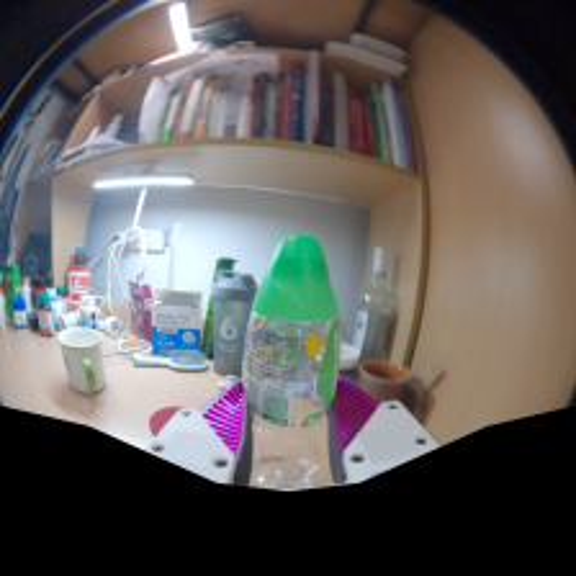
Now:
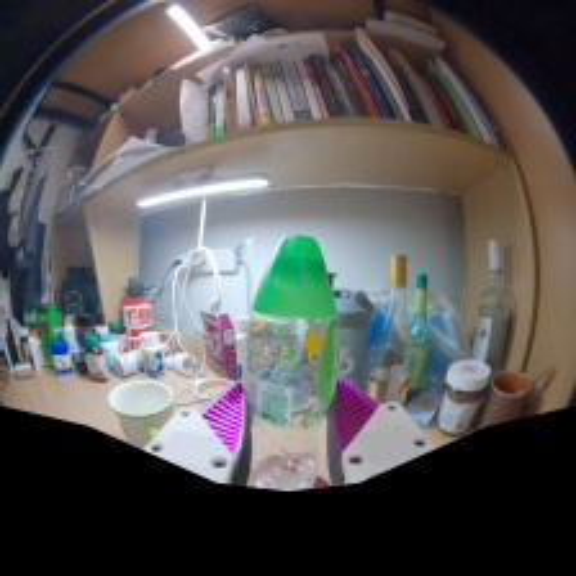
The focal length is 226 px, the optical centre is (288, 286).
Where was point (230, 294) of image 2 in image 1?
[153, 268]
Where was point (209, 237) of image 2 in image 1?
[143, 219]
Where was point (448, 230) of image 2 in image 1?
[354, 235]
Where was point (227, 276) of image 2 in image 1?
[155, 254]
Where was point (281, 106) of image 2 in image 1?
[217, 119]
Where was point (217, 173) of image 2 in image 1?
[157, 168]
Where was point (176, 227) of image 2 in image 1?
[119, 206]
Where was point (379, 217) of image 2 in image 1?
[289, 217]
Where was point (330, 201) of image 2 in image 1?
[249, 199]
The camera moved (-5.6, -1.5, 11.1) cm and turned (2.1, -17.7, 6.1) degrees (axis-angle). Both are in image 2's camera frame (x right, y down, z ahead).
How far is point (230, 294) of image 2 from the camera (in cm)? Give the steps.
Same point in image 1: (153, 268)
Lens distortion: too large to triangulate
Estimated depth ≈ 68.7 cm
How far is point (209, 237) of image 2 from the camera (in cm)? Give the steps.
Same point in image 1: (143, 219)
Lens distortion: too large to triangulate
Estimated depth ≈ 68.9 cm
